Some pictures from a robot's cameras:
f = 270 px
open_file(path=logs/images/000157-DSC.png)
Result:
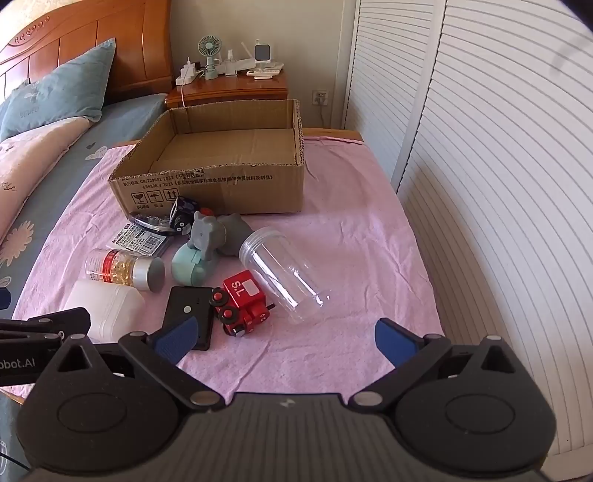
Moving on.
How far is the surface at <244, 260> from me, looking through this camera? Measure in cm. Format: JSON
{"value_cm": 27.4}
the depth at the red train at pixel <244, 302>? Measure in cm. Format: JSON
{"value_cm": 24.6}
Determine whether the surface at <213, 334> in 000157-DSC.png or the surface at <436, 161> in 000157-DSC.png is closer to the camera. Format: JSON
{"value": "surface at <213, 334> in 000157-DSC.png"}
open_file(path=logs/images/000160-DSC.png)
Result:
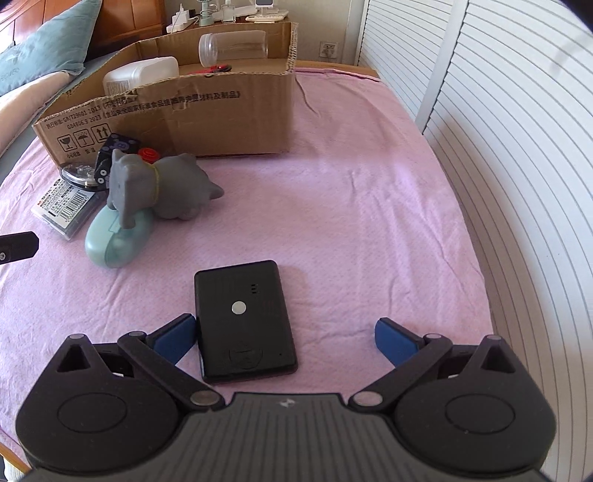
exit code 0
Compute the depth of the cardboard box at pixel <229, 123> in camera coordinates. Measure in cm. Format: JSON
{"value_cm": 18.9}
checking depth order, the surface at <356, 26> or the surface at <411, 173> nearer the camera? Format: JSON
{"value": "surface at <411, 173>"}
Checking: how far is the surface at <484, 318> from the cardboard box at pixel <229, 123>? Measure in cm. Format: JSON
{"value_cm": 23.2}
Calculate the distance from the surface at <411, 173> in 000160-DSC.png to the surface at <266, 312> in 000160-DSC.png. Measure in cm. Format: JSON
{"value_cm": 17.3}
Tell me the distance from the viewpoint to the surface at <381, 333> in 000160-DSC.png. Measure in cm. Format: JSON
{"value_cm": 12.5}
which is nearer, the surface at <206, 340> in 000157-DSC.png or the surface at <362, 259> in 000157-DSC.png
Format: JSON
{"value": "surface at <206, 340> in 000157-DSC.png"}
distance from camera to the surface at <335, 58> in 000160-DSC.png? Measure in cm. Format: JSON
{"value_cm": 108.0}
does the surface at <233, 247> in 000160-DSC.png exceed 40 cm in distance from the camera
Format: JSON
{"value": false}
